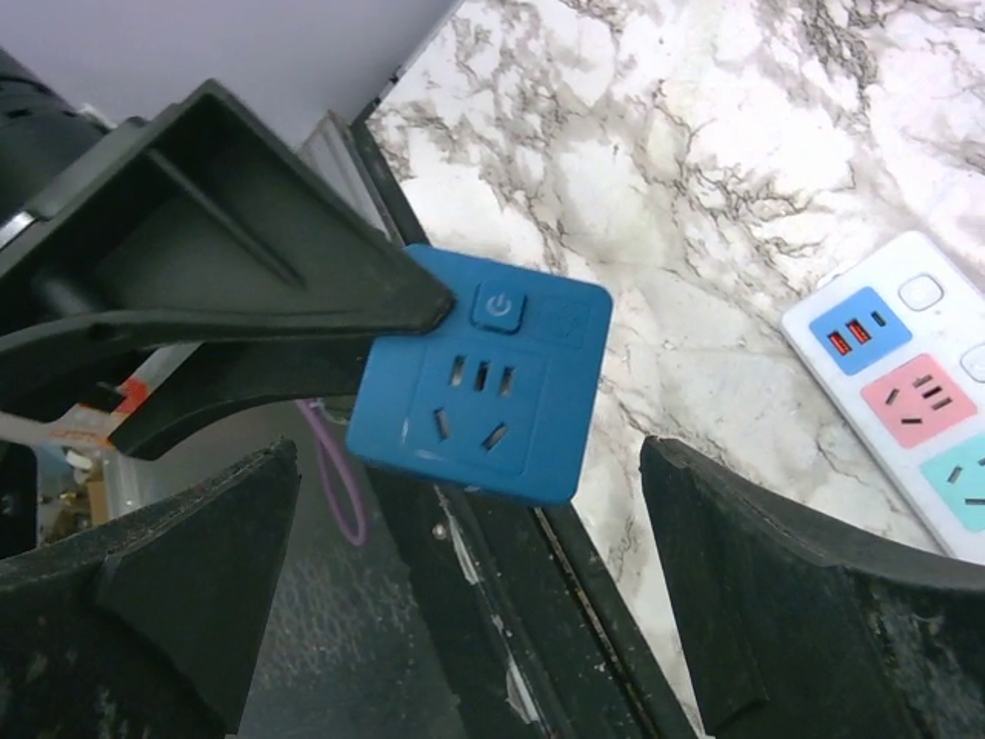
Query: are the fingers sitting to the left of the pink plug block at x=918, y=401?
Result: yes
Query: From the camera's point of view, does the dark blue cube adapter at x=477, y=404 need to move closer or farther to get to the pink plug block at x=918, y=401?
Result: farther
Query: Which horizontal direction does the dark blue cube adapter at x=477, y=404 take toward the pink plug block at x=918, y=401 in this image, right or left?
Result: right
